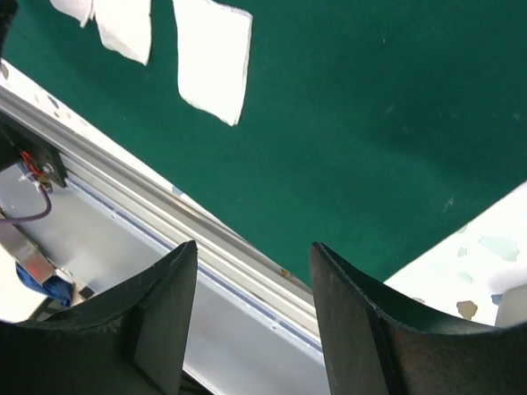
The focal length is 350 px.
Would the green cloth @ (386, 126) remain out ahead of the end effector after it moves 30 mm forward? yes
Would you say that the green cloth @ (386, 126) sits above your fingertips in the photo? Yes.
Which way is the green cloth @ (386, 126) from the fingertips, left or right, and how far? Roughly 0.064 m to the right for the green cloth @ (386, 126).
